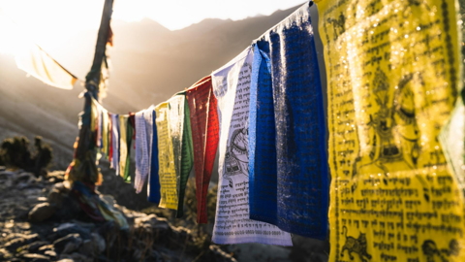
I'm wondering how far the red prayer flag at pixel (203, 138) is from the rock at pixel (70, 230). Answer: about 125.0 centimetres
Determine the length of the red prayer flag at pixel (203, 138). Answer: about 37.3 centimetres
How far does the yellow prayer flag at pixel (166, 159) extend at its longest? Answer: about 31.2 centimetres
